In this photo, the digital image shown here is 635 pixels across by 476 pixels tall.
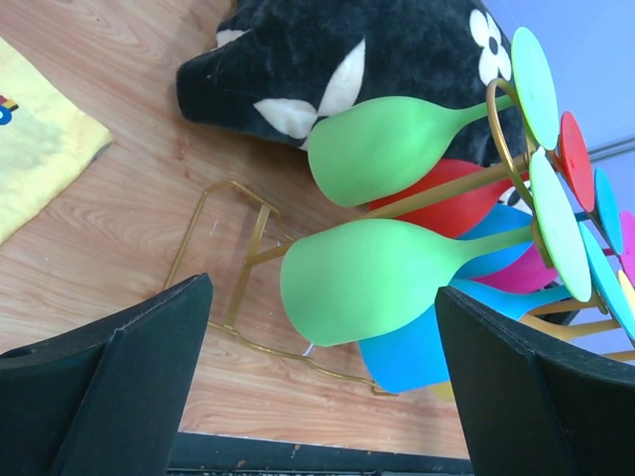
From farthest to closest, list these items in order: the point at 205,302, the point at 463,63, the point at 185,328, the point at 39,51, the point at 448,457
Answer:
the point at 448,457
the point at 463,63
the point at 39,51
the point at 205,302
the point at 185,328

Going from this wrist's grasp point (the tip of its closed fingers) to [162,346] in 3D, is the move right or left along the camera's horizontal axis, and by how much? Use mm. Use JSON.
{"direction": "left", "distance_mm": 44}

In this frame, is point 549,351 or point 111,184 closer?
point 549,351

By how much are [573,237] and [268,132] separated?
295 mm

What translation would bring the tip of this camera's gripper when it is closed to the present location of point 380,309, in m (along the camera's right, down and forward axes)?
(0.035, 0.023, 0.085)

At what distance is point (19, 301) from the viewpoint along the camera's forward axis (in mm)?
306

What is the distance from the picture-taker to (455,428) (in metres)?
0.698

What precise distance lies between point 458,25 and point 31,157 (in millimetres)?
467

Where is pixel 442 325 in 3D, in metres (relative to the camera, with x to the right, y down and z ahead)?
(0.043, 0.030, 0.140)

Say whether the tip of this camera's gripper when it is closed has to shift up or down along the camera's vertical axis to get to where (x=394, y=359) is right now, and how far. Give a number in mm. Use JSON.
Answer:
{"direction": "down", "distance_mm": 72}

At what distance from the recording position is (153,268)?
38.5cm

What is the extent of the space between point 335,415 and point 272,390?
0.110 meters

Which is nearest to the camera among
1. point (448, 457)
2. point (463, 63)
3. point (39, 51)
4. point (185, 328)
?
point (185, 328)

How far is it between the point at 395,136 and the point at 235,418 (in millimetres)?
333

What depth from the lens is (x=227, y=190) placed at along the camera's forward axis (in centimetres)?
46.7

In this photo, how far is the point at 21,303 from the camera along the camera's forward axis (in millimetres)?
307

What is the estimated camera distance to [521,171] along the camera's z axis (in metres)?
0.189

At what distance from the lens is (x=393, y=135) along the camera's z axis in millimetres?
265

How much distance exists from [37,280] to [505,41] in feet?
2.059

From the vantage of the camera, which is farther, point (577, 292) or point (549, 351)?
point (577, 292)

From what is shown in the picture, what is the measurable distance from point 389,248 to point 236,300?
25.9cm

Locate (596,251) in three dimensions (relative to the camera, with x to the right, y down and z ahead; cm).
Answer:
(16.9, 0.6, 23.6)

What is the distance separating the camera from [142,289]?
37.4 cm

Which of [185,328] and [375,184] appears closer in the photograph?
[185,328]

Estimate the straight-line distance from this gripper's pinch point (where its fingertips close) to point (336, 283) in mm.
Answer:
98

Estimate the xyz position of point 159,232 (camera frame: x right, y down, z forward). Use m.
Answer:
(-0.169, -0.009, 0.396)

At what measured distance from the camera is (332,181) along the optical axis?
29.8cm
